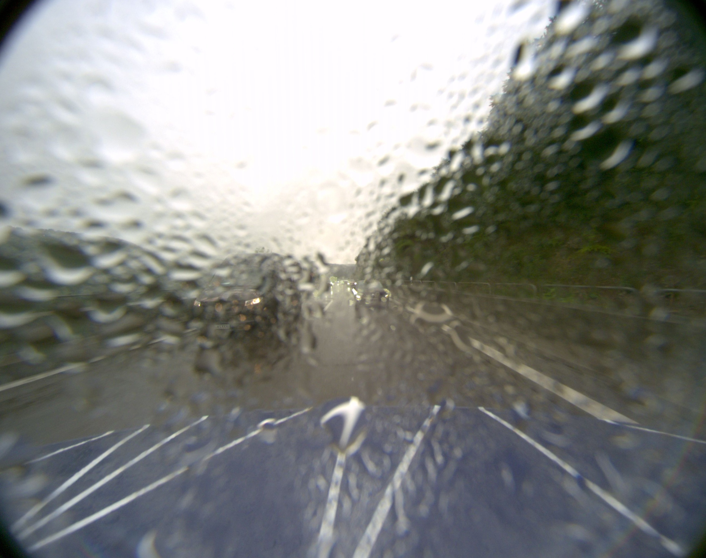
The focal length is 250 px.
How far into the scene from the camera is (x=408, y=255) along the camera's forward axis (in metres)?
41.8

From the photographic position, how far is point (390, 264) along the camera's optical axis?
1699 inches

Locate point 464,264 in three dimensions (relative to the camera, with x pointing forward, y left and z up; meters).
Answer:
(29.60, -13.16, 2.04)

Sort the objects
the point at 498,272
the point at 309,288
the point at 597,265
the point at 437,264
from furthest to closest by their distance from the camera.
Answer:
the point at 309,288 → the point at 437,264 → the point at 498,272 → the point at 597,265

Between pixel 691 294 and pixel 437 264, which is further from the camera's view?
pixel 437 264

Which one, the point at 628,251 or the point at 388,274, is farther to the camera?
the point at 388,274

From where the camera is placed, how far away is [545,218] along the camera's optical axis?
2547cm

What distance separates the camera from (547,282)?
17625 mm

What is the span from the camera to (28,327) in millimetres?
5214

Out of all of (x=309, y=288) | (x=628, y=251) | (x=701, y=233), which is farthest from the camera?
(x=309, y=288)

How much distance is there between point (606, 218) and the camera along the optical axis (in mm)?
21451

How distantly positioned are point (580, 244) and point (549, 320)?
20240mm

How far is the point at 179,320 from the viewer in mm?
9599

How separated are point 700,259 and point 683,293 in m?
2.78

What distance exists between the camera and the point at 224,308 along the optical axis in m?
6.49

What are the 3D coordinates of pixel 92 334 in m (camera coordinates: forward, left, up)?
(6.48, 6.84, -1.39)

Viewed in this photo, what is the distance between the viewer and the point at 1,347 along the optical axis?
482cm

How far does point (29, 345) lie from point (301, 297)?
26.6 feet

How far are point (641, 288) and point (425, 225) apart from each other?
2470 centimetres

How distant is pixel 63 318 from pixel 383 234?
2513 inches

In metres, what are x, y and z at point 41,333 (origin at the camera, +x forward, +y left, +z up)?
(5.45, 6.86, -1.14)

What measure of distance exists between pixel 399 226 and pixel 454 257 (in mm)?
19393

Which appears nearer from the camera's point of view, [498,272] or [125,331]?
[125,331]
